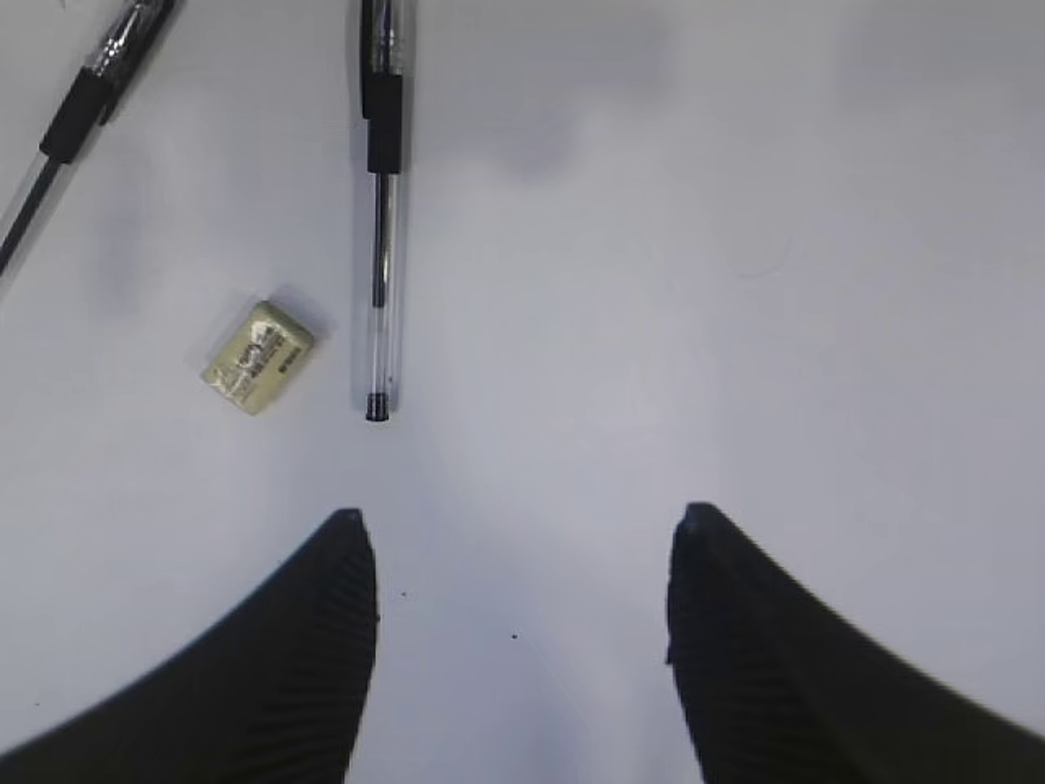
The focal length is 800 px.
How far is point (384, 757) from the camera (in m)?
0.313
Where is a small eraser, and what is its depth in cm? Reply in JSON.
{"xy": [263, 358], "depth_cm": 26.3}
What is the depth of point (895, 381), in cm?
27.3
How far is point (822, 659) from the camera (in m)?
0.078
